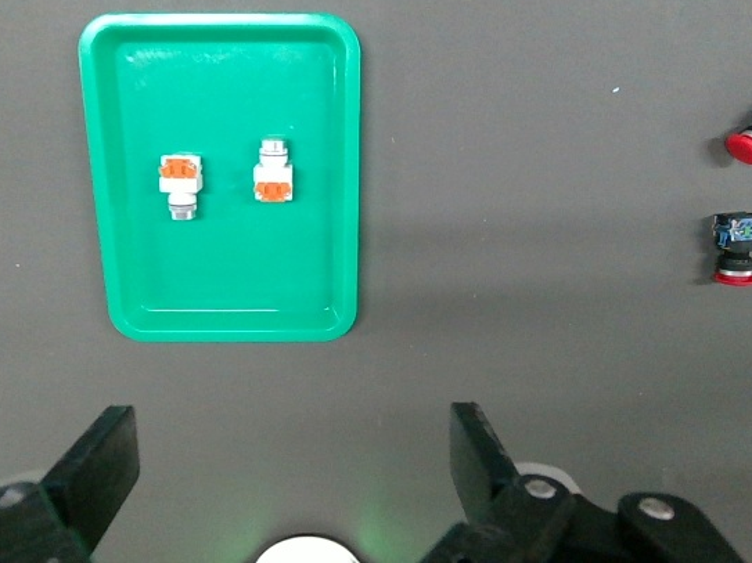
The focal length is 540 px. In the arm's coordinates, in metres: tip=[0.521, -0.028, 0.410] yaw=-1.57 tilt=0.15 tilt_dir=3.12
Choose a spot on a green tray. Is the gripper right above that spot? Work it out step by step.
Green tray: at (201, 85)
Where the gripper would land: (320, 203)
Error right in the image ≈ -0.115 m
Error up in the image ≈ 0.123 m
Image right, in the arm's axes = (cos(yaw), sin(yaw)) = (cos(-1.57), sin(-1.57)) = (0.001, -1.000)
Image up, in the arm's axes = (-sin(yaw), cos(yaw)) = (1.000, 0.001)
Move = error right × image right + error up × image up = -0.115 × (0.001, -1.000) + 0.123 × (1.000, 0.001) = (0.123, 0.115) m
New position = tip + move = (0.521, -0.028) + (0.123, 0.115) = (0.644, 0.087) m
Distance to move = √(0.123² + 0.115²) = 0.168 m
Lined up (within 0.02 m)? 0.168 ≥ 0.02, so no
